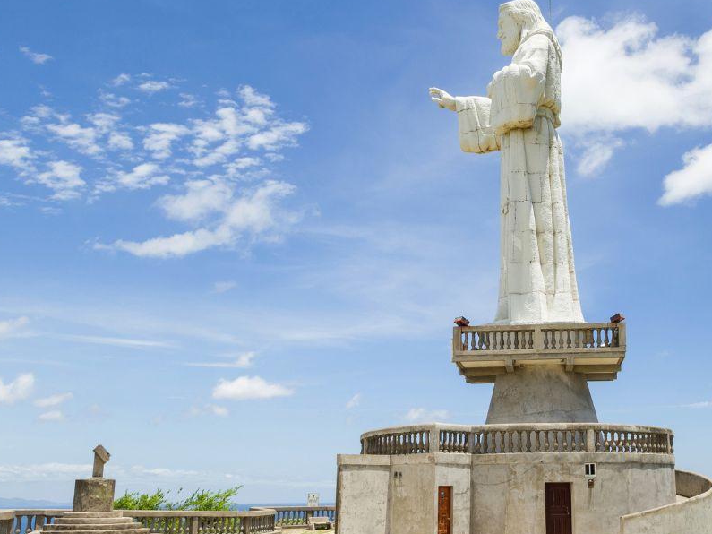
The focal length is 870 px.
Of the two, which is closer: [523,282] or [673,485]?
[673,485]

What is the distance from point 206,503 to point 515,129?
17492 millimetres

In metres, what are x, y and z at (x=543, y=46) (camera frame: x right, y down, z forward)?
(6.49, -7.68, 30.58)

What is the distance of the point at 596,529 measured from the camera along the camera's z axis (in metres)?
23.5

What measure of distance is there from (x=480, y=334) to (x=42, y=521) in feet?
46.4

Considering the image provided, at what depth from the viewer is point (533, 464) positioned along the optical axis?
23871 mm

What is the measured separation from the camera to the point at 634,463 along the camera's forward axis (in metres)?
24.0

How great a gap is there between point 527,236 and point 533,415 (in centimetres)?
606

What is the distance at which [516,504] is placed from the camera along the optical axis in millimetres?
23658

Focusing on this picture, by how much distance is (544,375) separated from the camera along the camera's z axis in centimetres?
2830

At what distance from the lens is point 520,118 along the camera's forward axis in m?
30.2

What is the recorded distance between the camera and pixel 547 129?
31.1 meters

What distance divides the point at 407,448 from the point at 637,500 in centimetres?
614

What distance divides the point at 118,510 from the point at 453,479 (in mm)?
9614

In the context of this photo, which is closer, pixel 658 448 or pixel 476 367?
pixel 658 448

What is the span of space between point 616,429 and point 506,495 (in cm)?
350

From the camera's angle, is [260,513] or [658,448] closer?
[658,448]

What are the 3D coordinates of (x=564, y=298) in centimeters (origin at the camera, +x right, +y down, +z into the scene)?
(691, 105, 2951)

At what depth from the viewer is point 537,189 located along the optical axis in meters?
30.4

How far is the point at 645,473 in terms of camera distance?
79.1ft

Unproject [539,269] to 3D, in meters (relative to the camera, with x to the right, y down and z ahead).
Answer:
(6.14, 0.07, 29.73)
